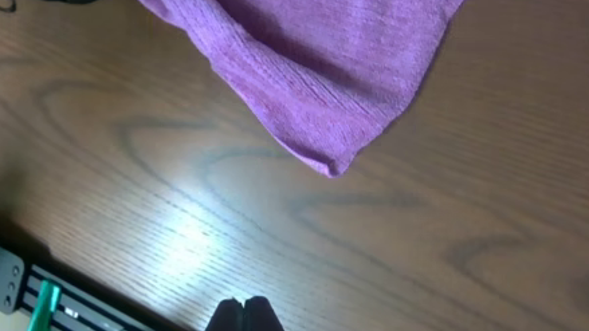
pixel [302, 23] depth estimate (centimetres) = 38.8
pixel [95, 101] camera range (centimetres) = 43.2
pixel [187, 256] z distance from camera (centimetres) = 42.2
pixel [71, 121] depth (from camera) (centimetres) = 43.9
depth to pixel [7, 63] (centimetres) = 45.1
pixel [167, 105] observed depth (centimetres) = 41.7
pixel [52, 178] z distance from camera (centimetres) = 44.8
